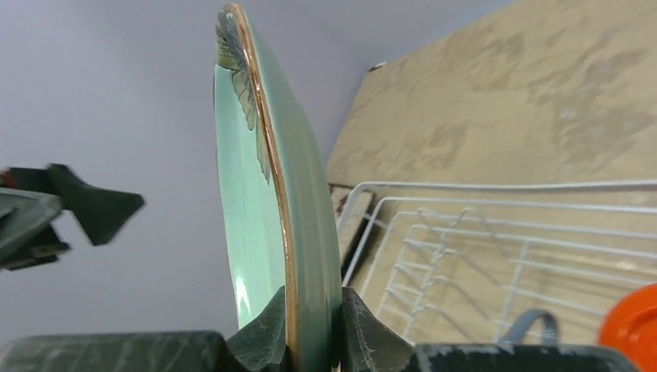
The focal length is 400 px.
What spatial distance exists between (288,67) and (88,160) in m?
0.447

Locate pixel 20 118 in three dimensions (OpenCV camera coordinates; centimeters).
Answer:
(-51.2, -11.2, 65.0)

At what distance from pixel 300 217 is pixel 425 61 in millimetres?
735

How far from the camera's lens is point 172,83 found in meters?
0.770

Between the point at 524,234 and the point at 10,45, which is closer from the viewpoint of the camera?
the point at 524,234

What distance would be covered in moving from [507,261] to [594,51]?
262 millimetres

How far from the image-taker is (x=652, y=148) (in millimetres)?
350

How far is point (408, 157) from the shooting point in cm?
65.1

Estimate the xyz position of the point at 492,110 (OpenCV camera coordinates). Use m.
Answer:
(0.225, -0.104, 0.545)

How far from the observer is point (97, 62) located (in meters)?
0.708

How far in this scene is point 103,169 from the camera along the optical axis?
70.7 cm

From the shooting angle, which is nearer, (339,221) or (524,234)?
(524,234)

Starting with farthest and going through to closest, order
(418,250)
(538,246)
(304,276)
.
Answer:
1. (418,250)
2. (538,246)
3. (304,276)

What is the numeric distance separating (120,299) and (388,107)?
62.3 centimetres

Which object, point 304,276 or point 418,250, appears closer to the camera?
point 304,276

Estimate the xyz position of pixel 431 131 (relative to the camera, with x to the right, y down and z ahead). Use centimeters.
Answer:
(16.4, -8.7, 63.4)

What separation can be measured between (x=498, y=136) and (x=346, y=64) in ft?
1.769

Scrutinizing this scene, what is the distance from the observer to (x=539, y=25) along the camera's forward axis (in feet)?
1.800

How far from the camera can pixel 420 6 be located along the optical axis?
730mm

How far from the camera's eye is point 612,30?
1.461 ft

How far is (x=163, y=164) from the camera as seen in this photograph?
29.81 inches

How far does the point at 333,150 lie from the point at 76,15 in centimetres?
55.1

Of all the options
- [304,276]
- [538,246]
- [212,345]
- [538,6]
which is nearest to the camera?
[212,345]
